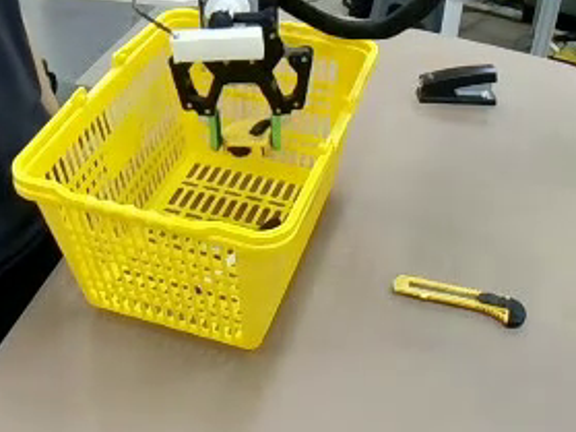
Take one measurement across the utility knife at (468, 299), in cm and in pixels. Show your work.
Real size ≈ 14.4 cm
Edges: (397, 278), (525, 317)
Size in the image = √((525 - 397)² + (317 - 278)²) = 134 px
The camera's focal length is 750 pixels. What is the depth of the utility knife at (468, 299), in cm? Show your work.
Depth = focal length · real size / size in the image = 750 · 14.4 / 134 = 80.6 cm
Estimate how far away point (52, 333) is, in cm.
73.2
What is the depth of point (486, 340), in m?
0.754
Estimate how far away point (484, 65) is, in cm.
104.6
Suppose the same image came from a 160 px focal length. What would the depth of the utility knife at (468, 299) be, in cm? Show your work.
Depth = focal length · real size / size in the image = 160 · 14.4 / 134 = 17.2 cm
